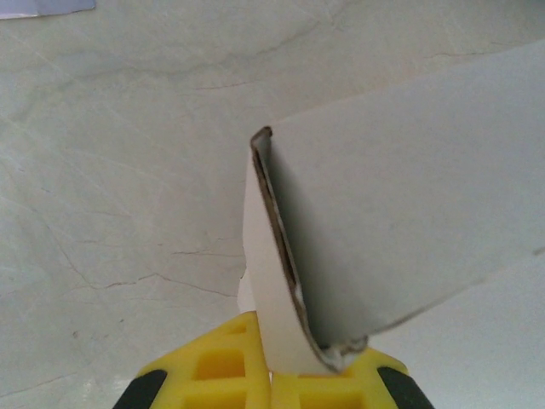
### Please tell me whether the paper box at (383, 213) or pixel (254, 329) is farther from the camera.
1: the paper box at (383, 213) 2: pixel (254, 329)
2: pixel (254, 329)

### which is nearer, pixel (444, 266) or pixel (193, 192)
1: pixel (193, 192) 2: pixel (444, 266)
2: pixel (444, 266)

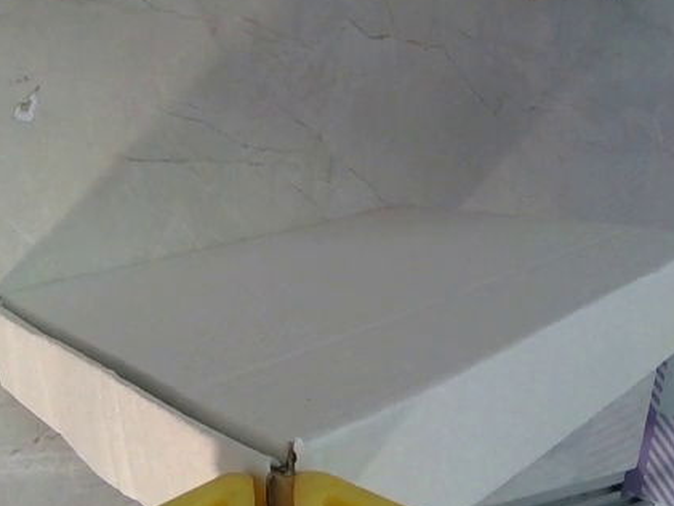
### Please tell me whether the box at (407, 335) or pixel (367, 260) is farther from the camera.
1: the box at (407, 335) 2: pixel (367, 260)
2: pixel (367, 260)

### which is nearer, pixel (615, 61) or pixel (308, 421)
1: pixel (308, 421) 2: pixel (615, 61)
1: pixel (308, 421)

